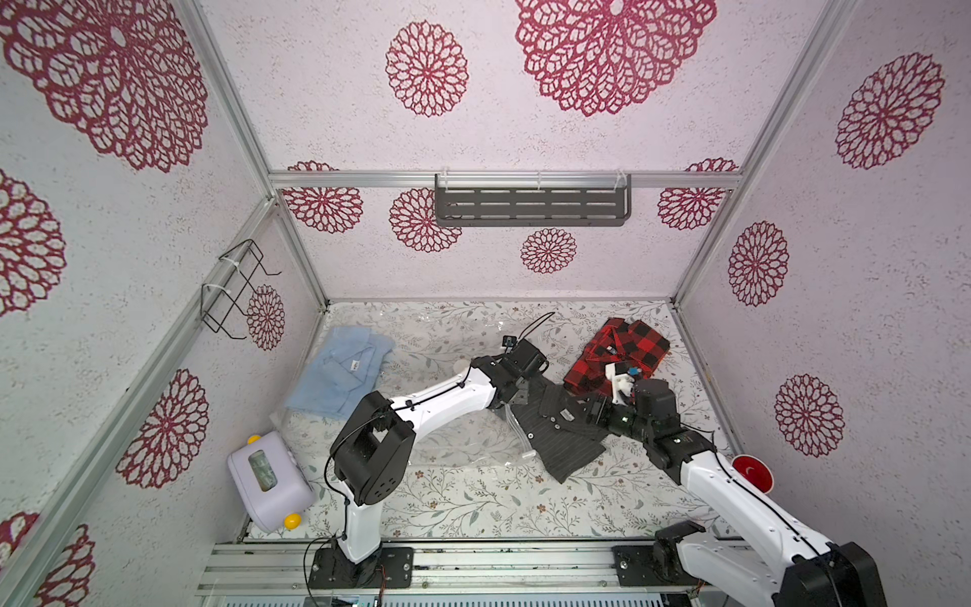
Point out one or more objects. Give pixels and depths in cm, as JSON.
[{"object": "red black plaid shirt", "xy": [637, 340], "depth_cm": 108.9}, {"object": "lilac toy toaster", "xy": [272, 488], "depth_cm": 75.6}, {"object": "aluminium mounting rail", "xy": [472, 570], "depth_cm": 76.6}]
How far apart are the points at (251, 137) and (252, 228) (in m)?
0.202
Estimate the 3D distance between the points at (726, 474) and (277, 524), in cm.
81.6
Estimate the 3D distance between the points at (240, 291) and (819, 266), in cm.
120.3
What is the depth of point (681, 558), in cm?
63.6
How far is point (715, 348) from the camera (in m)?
1.103
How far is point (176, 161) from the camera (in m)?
0.683
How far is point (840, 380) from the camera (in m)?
0.719
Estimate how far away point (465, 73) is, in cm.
78.5
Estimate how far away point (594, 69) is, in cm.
78.1
